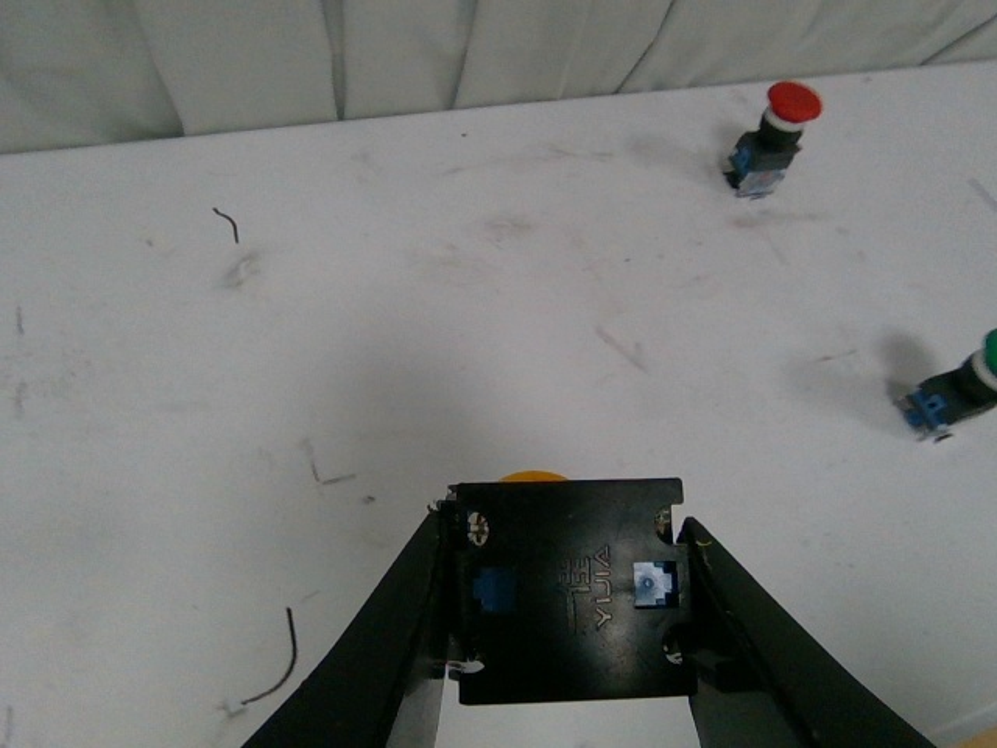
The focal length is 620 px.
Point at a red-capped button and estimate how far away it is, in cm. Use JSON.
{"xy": [795, 102], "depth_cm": 41.5}
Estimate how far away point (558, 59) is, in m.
0.450
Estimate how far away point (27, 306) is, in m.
0.348
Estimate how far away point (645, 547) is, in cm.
8.6
